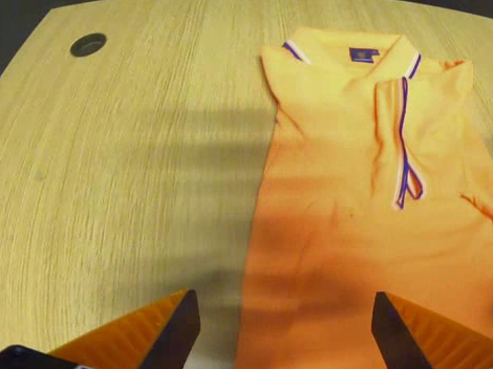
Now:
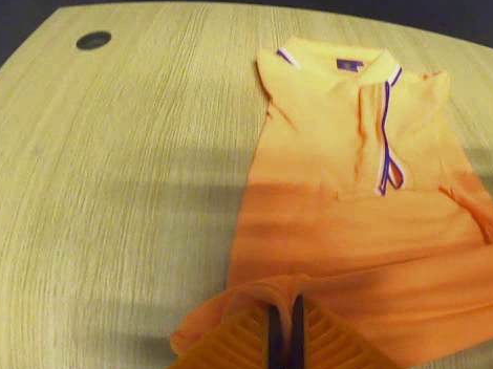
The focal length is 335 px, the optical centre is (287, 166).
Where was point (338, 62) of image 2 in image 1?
[351, 52]
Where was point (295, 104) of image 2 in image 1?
[305, 107]
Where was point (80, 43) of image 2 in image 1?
[74, 49]
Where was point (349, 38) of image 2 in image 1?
[362, 22]
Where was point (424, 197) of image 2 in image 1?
[444, 207]
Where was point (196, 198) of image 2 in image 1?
[206, 219]
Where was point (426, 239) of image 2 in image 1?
[445, 254]
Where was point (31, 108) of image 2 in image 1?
[31, 127]
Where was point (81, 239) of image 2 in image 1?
[95, 269]
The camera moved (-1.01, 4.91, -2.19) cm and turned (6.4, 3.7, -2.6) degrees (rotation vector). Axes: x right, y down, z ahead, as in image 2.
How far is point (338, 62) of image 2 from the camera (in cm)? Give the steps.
In image 1: (351, 52)
Lens distortion: too large to triangulate
Estimated depth ≈ 45.3 cm
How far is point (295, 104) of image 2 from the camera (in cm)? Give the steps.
In image 1: (305, 107)
Lens distortion: too large to triangulate
Estimated depth ≈ 38.3 cm
